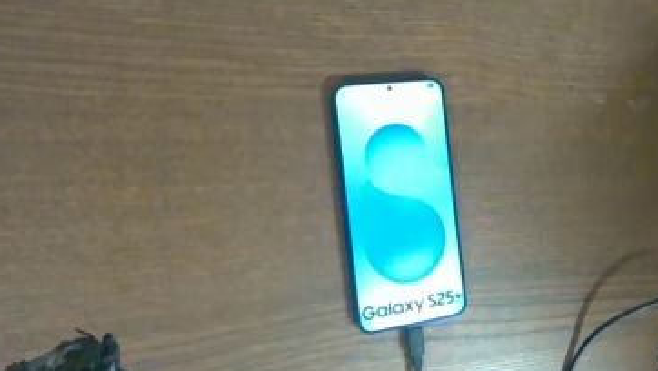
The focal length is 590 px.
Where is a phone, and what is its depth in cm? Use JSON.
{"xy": [393, 146], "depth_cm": 38.1}
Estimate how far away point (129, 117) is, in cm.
33.6
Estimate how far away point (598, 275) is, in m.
0.446
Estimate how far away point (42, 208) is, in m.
0.319
